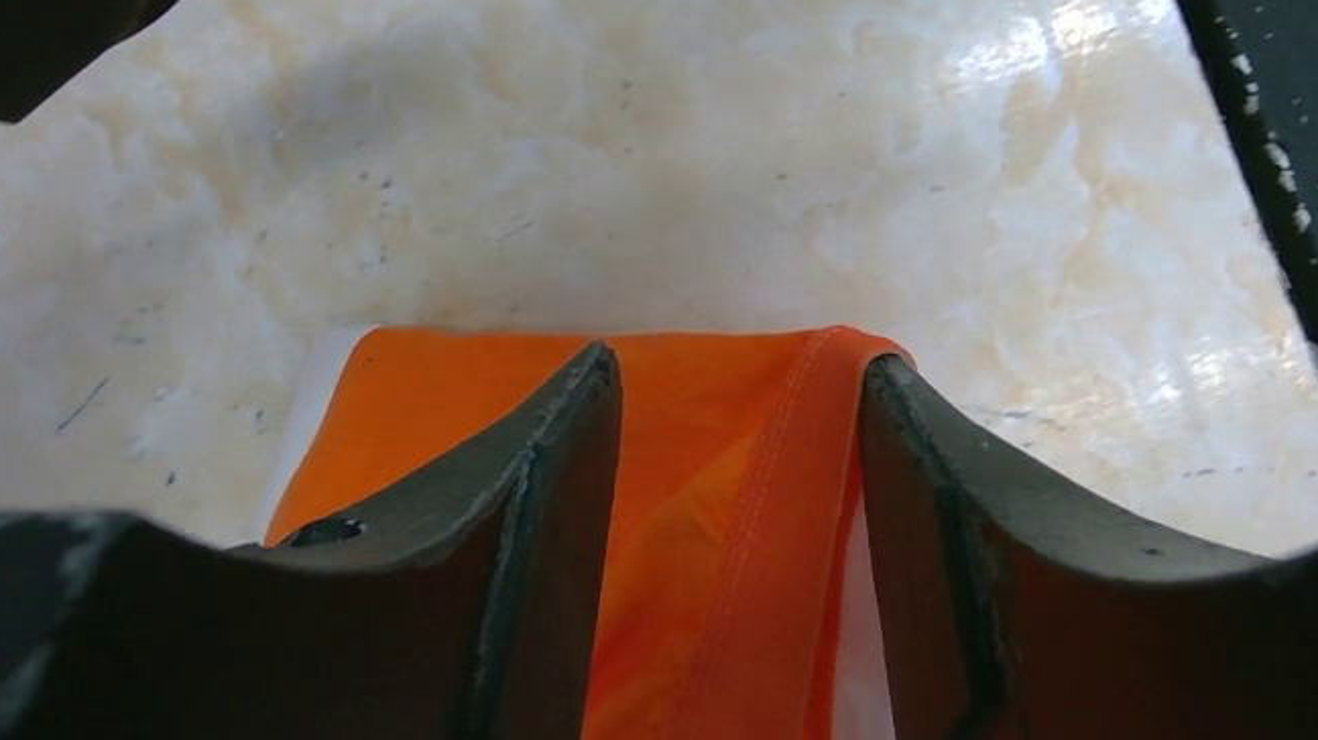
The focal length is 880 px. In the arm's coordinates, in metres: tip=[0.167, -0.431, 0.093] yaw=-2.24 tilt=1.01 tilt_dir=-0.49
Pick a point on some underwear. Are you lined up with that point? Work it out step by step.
Underwear: pixel (417, 389)
Where the gripper would land if lowered straight down: (803, 366)
Error right in the image ≈ -0.094 m
Error up in the image ≈ -0.007 m
Image right, in the arm's axes = (cos(yaw), sin(yaw)) = (cos(-2.24), sin(-2.24)) = (-0.620, -0.784)
Image up, in the arm's axes = (-sin(yaw), cos(yaw)) = (0.784, -0.620)
Move = error right · image right + error up · image up = -0.094 · (-0.620, -0.784) + (-0.007) · (0.784, -0.620) = (0.053, 0.078) m
Target = tip + move = (0.167, -0.431) + (0.053, 0.078) = (0.220, -0.353) m
Distance to move = √(0.053² + 0.078²) = 0.094 m
Lined up (within 0.02 m)? 0.094 ≥ 0.02, so no
